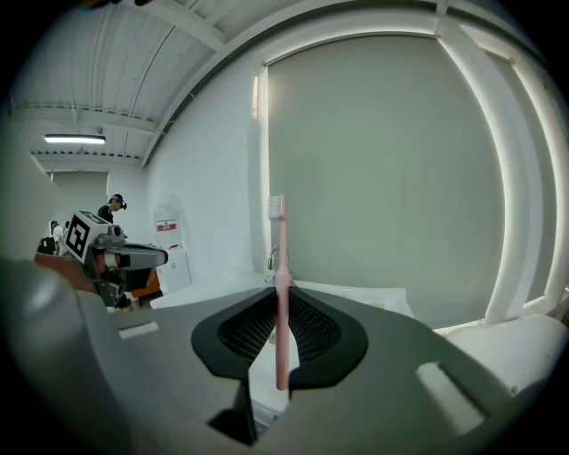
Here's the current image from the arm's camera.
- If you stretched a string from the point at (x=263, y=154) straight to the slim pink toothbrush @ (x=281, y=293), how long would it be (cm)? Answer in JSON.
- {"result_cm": 90.4}
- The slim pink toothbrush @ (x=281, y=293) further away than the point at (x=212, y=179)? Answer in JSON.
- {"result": false}
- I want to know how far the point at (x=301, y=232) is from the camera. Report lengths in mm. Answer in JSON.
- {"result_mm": 758}
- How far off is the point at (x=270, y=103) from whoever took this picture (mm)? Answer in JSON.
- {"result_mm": 792}
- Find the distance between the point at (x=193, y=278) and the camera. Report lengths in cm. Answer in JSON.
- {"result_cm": 118.7}
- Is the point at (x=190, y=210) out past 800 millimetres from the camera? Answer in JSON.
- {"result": true}
